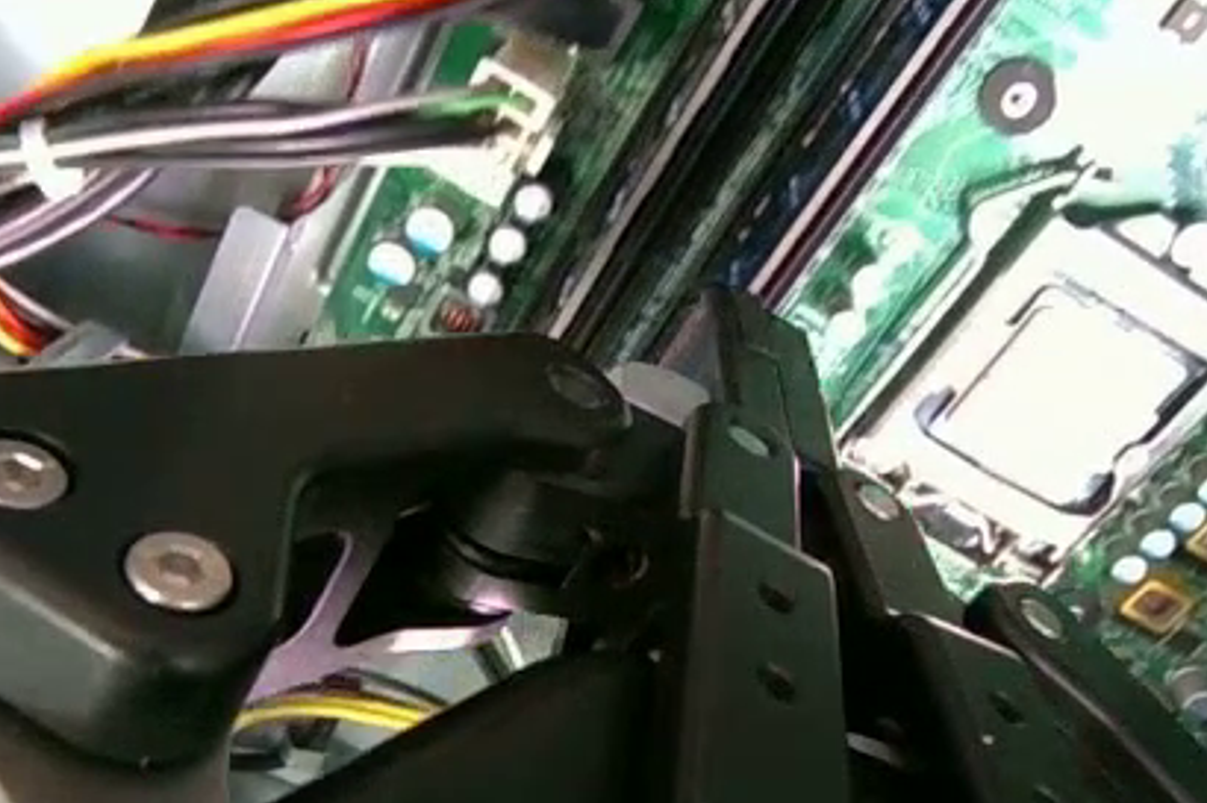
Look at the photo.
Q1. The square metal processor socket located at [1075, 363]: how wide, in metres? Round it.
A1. ~0.05 m

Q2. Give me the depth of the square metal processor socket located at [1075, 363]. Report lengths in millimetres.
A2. ~198 mm

